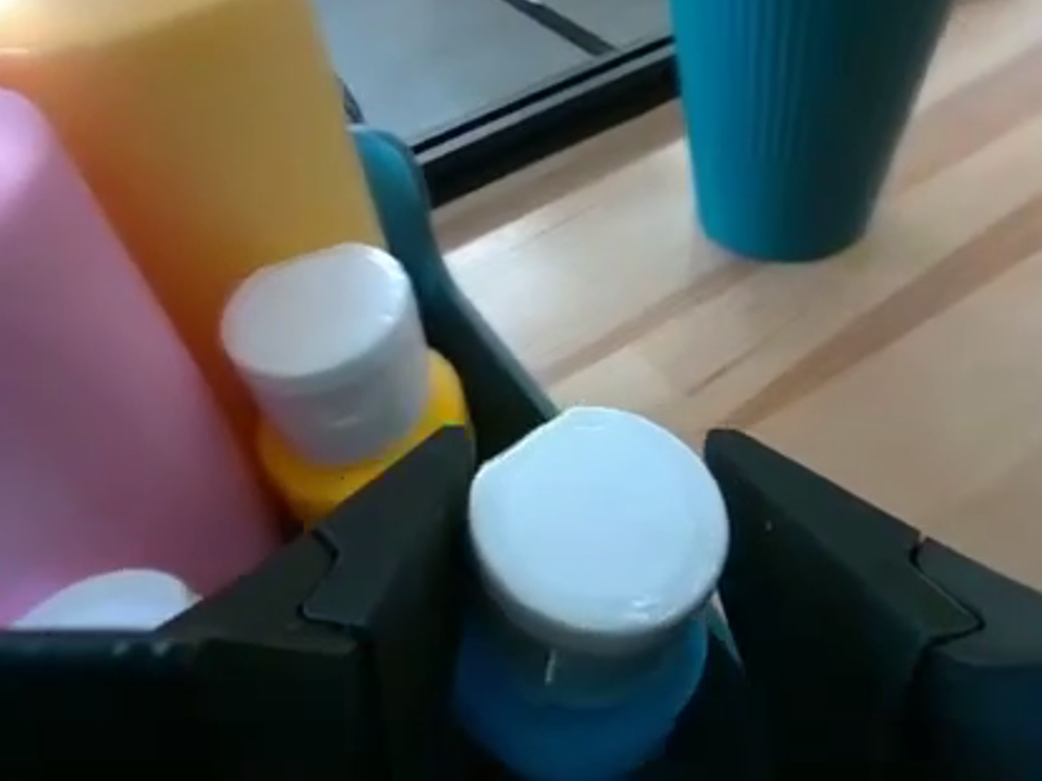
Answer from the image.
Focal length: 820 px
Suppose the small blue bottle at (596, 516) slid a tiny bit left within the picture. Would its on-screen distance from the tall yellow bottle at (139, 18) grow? no
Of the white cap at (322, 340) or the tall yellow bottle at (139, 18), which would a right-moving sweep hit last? the white cap
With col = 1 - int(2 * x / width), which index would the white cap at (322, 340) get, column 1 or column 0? column 1
